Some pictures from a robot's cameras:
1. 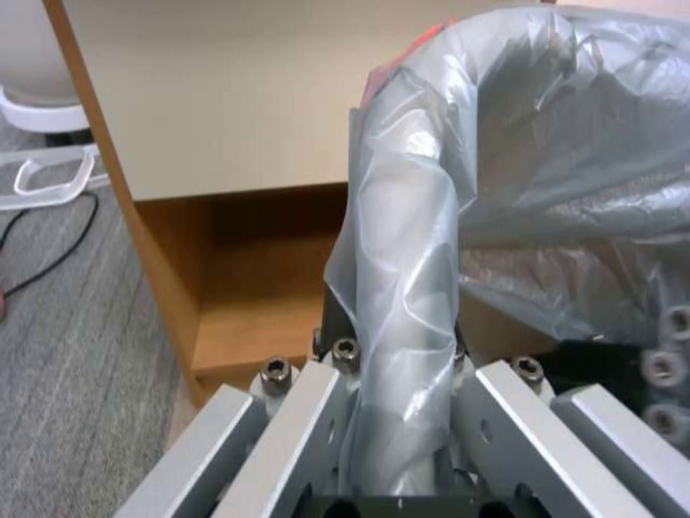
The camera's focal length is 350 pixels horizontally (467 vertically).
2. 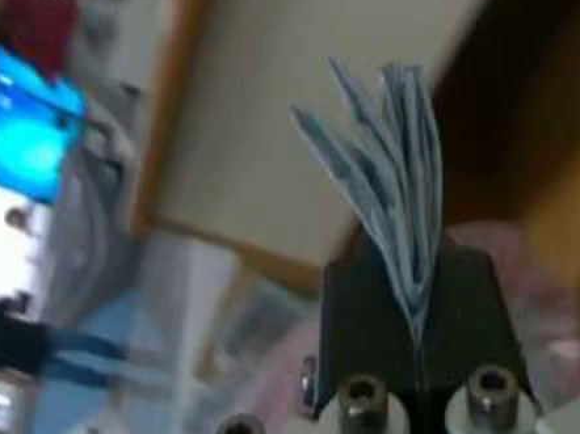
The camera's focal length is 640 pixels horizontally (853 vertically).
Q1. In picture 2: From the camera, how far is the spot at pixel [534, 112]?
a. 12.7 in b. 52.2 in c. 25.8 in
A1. c

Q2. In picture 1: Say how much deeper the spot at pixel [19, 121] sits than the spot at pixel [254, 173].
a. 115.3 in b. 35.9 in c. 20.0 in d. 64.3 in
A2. c

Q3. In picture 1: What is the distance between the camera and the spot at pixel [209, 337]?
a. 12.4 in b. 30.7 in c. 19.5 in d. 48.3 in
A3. c

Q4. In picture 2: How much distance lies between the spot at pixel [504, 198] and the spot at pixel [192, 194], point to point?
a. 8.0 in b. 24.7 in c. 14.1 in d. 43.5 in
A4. c

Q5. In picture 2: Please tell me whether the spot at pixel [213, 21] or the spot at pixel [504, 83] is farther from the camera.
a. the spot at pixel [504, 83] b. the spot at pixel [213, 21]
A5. a

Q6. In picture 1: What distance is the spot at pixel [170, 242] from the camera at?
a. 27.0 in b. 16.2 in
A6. b

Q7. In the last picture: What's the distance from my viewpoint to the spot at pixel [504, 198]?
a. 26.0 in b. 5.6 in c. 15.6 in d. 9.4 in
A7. a

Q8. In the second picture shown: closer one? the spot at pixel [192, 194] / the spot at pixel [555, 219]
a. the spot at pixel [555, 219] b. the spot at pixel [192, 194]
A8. b

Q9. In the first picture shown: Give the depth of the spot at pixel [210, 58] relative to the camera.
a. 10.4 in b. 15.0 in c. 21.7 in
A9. a

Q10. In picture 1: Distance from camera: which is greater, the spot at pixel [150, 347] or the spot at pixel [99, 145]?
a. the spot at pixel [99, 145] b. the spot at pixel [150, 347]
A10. b

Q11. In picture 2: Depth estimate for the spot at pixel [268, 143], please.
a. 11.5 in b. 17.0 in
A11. b

